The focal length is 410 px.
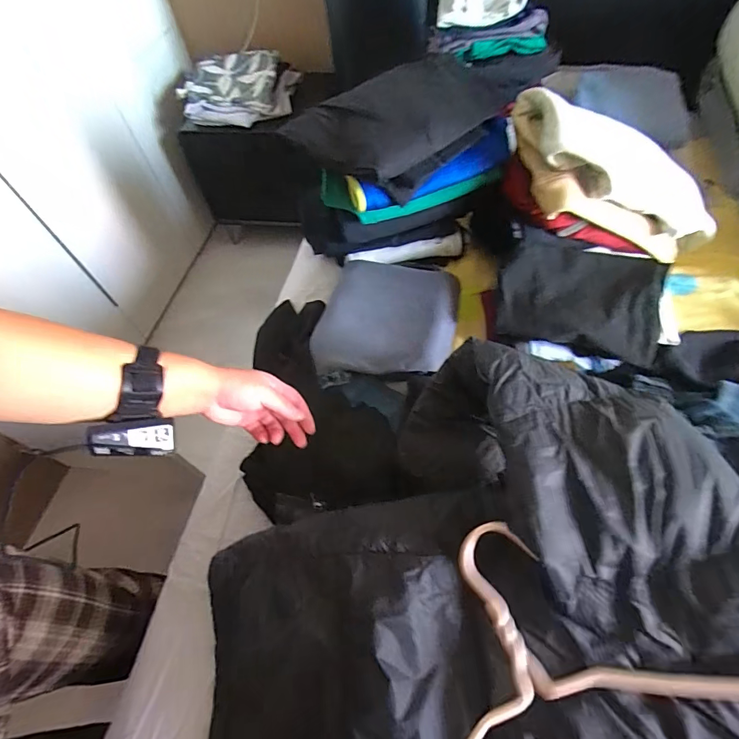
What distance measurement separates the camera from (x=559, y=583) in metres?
0.318

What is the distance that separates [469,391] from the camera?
0.454 metres

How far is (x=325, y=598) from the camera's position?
417 mm

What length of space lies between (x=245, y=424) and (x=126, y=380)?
0.462 ft

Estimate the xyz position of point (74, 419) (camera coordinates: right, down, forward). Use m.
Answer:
(-0.261, 0.044, 0.362)

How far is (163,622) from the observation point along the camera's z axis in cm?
53.5

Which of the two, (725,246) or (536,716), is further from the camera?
(725,246)

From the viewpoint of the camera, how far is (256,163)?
4.594ft

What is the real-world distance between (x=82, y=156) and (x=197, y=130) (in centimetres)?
39.0

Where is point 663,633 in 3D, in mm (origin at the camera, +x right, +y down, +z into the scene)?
(228, 204, 316)

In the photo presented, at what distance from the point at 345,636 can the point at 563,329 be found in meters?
0.490

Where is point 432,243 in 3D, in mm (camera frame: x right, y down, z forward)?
(121, -241, 784)

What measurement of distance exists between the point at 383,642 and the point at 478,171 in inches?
26.06

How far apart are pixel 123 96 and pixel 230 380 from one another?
1.465 meters

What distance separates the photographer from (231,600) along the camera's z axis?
1.591ft

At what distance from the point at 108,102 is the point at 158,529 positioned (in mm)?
1359

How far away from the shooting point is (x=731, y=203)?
32.04 inches

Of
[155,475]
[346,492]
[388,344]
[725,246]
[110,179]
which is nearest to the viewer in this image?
[346,492]

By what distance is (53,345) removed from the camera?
34.0 centimetres

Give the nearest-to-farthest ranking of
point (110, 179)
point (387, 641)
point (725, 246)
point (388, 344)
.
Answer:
point (387, 641), point (388, 344), point (725, 246), point (110, 179)

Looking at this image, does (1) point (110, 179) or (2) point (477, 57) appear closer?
(2) point (477, 57)

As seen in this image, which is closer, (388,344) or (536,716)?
(536,716)

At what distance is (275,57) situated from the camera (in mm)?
1362
